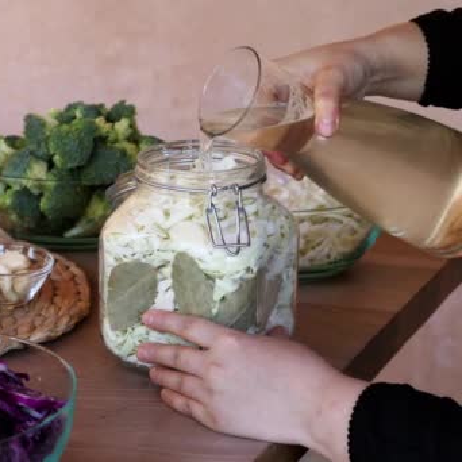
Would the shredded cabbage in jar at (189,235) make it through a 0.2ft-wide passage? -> no
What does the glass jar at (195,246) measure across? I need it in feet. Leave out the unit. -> 0.5
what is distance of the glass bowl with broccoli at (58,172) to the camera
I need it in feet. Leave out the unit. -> 5.5
